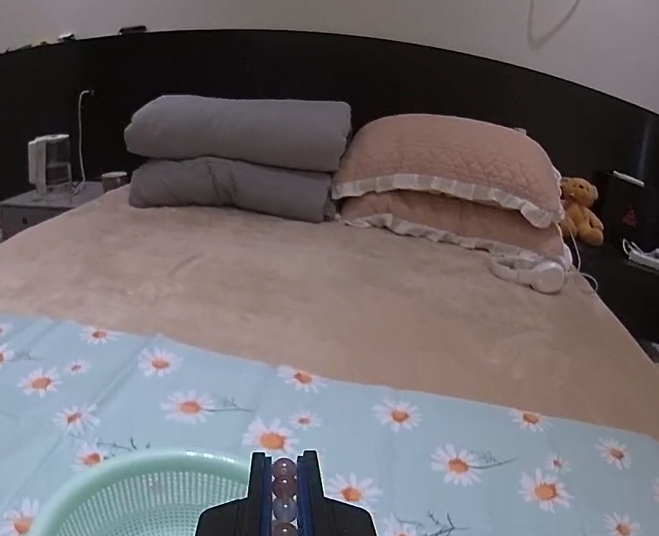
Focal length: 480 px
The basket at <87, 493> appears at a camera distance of 0.9 feet.
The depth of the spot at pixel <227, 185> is 4.4 feet.
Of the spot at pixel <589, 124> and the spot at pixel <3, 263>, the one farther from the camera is the spot at pixel <589, 124>.
